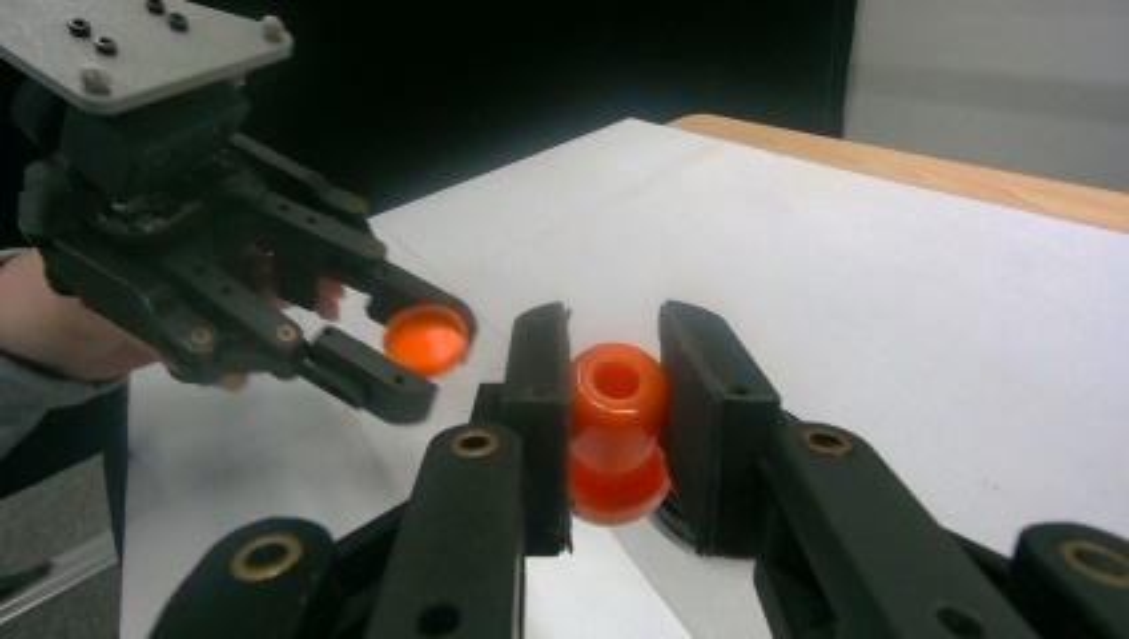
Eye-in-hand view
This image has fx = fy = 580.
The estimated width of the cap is 1.1 inches.
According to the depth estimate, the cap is 7.4 inches from the camera.
